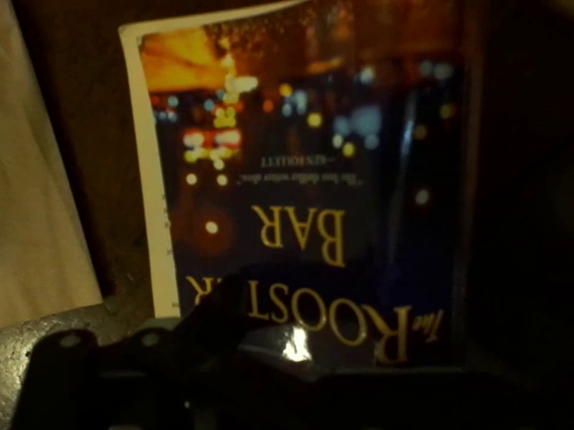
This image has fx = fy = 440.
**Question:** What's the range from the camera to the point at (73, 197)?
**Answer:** Its depth is about 7.8 inches.

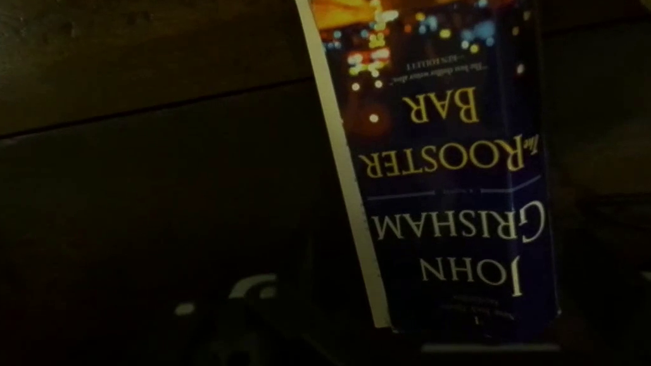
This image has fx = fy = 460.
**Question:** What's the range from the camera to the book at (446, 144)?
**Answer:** Its depth is about 8.8 inches.

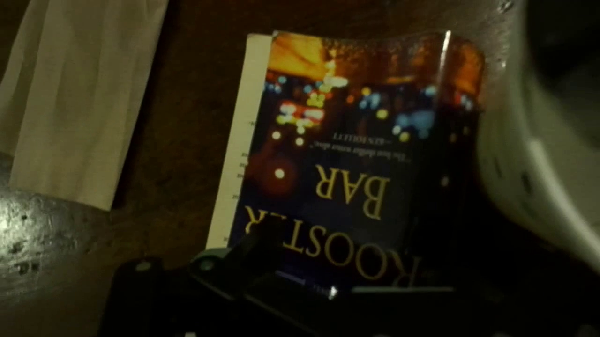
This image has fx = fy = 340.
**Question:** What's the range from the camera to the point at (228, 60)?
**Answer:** Its depth is about 7.7 inches.

